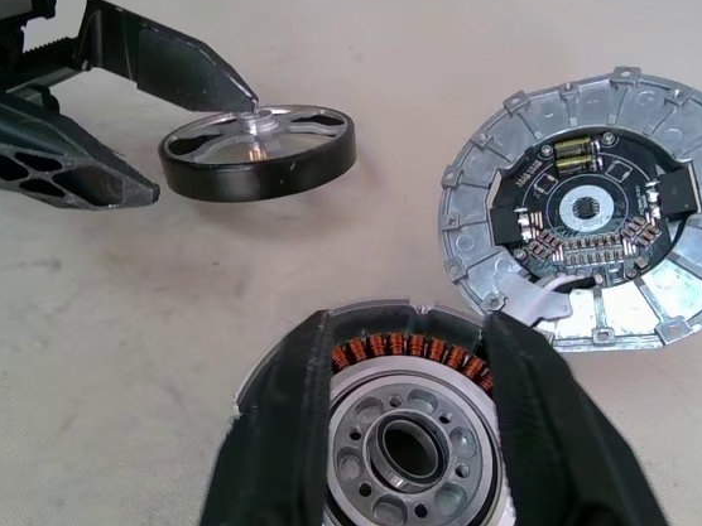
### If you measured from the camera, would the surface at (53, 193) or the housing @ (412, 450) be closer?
the housing @ (412, 450)

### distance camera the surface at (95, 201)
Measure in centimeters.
approx. 16.6 centimeters

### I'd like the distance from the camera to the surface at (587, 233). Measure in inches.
approx. 5.7 inches

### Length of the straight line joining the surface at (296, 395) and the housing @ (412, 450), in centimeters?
approx. 6.6 centimeters

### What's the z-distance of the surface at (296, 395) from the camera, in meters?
approx. 0.075 meters

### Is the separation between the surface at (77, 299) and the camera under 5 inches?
no

